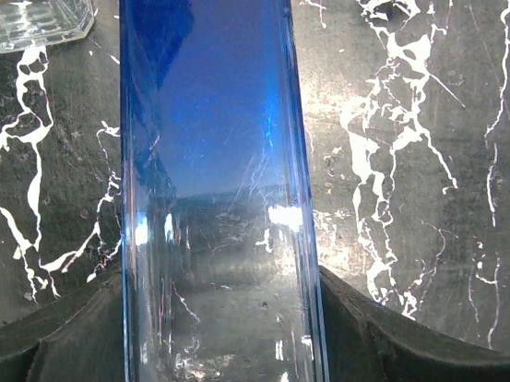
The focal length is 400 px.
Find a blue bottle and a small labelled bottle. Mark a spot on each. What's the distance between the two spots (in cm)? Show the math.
Blue bottle: pixel (227, 380), depth: about 11.4 cm
Small labelled bottle: pixel (10, 25), depth: about 18.8 cm
Gap in the image plane: about 17.4 cm
Depth gap = 18.8 - 11.4 = 7.4 cm
Straight-line distance = sqrt(gap in the image plane^2 + depth gap^2) = sqrt(17.4^2 + 7.4^2) = 18.9 cm
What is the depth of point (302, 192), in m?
0.127
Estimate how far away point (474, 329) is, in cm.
27.1
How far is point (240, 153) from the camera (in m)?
0.129
